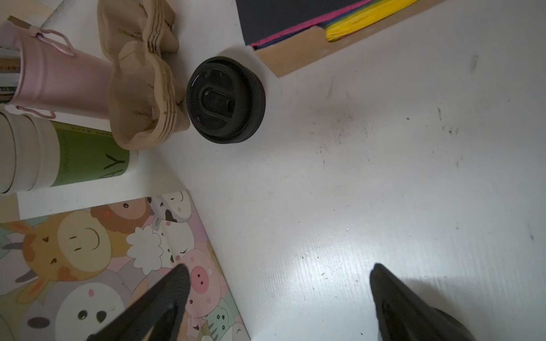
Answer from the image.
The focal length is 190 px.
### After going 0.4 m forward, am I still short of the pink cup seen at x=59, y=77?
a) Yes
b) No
b

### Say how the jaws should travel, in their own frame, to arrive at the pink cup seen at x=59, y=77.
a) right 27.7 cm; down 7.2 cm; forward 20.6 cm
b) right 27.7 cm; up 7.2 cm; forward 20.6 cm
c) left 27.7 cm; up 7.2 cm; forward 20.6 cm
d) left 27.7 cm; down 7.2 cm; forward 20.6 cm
c

